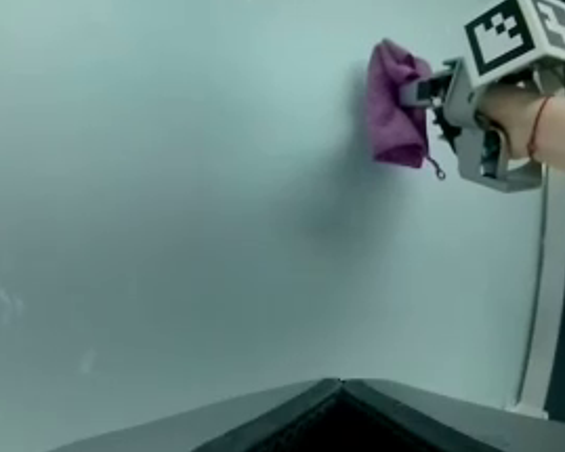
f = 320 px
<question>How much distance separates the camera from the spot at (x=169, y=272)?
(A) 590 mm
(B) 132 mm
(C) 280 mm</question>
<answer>(C)</answer>
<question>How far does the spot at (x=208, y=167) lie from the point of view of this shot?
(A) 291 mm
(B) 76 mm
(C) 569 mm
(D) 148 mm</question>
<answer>(A)</answer>
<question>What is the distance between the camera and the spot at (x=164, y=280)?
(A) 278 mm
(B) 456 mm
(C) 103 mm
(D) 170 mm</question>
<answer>(A)</answer>
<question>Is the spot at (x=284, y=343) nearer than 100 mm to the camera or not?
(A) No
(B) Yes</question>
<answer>(A)</answer>
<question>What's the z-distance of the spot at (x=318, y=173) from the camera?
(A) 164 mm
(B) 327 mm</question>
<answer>(B)</answer>
